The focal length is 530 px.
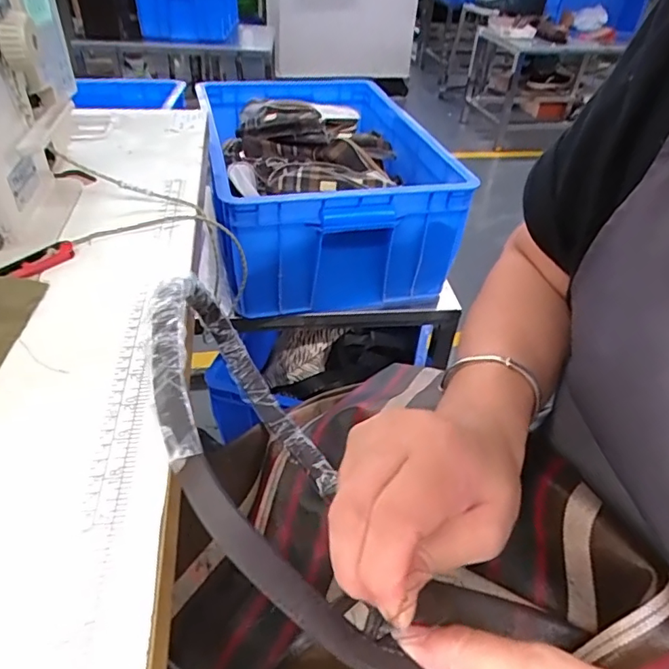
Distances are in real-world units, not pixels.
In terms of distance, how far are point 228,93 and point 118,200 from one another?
599 mm

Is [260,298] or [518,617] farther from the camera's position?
[260,298]

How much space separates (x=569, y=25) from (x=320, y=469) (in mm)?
2483

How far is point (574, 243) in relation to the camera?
32.6cm

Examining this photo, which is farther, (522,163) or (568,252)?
(522,163)

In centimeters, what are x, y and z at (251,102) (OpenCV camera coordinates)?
(-15.4, -43.2, 97.8)

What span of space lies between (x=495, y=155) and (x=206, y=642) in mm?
2379

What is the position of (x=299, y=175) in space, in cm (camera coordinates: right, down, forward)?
(-4.9, -22.3, 73.8)

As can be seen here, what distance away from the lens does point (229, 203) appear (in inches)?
25.36

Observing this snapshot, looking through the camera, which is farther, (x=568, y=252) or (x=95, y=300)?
(x=95, y=300)

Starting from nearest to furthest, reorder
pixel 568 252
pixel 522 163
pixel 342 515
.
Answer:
pixel 342 515
pixel 568 252
pixel 522 163

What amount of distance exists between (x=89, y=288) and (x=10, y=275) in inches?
2.10

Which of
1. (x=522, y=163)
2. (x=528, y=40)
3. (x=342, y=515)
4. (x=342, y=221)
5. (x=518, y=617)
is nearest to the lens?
(x=342, y=515)

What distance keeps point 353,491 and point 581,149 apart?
0.25 m

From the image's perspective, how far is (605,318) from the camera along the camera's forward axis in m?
0.27

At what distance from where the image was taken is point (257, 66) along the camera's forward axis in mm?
2565

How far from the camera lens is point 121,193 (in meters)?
0.48

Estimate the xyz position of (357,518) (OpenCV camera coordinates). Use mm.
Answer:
(9, 70, 201)

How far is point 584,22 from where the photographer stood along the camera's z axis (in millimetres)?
2217

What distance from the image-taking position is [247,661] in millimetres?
319

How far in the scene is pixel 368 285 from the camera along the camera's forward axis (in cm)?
78.7

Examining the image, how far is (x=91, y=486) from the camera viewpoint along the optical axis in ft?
0.87

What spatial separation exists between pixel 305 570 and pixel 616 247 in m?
0.28
